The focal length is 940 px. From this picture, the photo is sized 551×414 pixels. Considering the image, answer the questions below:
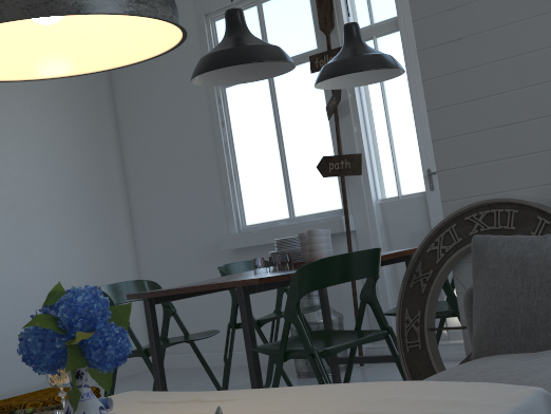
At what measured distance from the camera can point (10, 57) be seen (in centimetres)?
232

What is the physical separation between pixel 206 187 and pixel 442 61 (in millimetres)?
4797

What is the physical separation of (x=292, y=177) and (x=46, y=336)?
642cm

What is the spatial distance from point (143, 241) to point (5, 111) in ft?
6.23

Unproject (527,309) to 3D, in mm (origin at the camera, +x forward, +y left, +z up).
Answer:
(3486, -941, -384)

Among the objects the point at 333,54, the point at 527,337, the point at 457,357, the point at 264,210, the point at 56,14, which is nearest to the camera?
the point at 56,14

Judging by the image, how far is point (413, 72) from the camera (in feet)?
23.9

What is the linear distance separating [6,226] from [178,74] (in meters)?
2.17

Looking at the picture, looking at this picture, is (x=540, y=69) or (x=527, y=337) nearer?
(x=527, y=337)

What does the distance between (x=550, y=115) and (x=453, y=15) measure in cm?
69

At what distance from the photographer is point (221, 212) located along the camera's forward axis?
8868mm

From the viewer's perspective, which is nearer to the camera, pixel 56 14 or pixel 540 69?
pixel 56 14

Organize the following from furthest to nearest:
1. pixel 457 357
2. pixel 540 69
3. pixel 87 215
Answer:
pixel 87 215 → pixel 457 357 → pixel 540 69

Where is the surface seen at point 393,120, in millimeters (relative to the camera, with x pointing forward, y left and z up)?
(7549, -953, 697)

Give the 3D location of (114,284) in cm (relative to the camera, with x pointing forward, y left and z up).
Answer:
(614, 105, -51)

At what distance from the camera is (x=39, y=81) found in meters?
9.18

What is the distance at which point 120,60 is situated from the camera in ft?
7.71

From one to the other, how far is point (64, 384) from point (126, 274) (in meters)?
7.35

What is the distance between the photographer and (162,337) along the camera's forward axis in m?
6.35

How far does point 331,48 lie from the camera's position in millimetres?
7811

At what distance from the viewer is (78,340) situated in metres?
1.91

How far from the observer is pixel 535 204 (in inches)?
160

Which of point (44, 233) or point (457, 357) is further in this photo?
point (44, 233)
